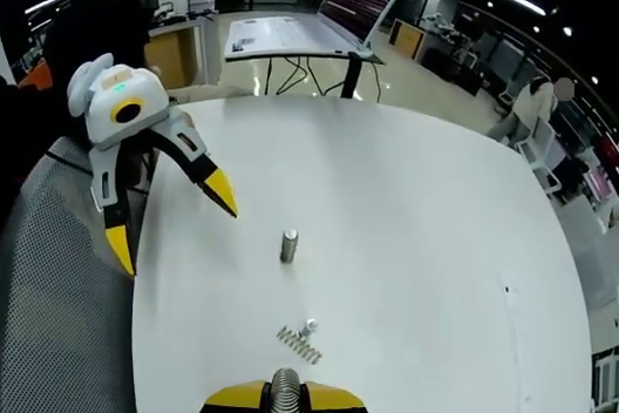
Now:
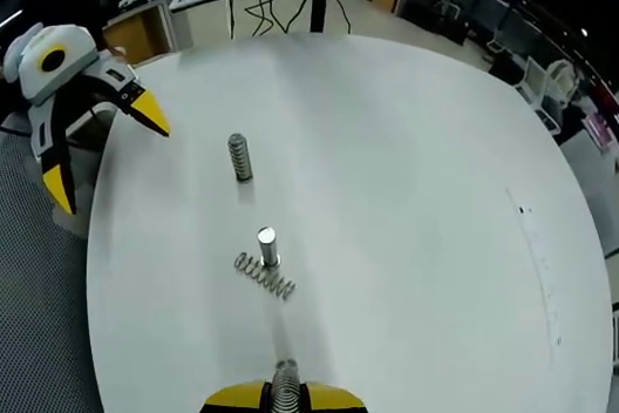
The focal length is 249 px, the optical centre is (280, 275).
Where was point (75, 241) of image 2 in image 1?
[117, 280]
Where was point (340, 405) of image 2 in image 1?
on the gripper
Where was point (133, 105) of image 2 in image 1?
[206, 181]
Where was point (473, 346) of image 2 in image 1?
[450, 403]
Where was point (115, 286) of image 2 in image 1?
[162, 334]
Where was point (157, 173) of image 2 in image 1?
[205, 233]
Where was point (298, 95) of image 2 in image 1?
[333, 173]
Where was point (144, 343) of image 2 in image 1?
[190, 387]
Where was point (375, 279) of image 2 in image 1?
[381, 352]
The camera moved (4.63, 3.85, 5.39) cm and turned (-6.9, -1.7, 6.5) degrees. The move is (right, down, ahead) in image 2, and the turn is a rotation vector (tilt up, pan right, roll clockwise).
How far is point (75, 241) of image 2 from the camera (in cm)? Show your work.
Same point in image 1: (117, 280)
Lens distortion: too large to triangulate
Depth ≈ 22.5 cm
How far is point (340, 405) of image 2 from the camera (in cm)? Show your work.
Same point in image 1: it moves with the camera, so can't triangulate
Depth ≈ 8.2 cm
